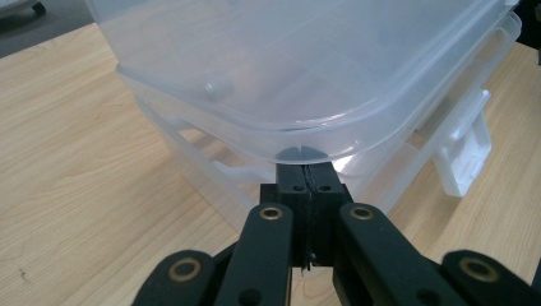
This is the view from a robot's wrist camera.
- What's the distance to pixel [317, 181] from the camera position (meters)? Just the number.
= 0.087
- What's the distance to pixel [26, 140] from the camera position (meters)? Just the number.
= 0.291
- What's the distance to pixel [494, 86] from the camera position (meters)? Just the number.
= 0.365
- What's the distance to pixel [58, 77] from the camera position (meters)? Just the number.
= 0.349
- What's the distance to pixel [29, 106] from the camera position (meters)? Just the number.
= 0.319
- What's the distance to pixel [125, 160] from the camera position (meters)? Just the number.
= 0.281
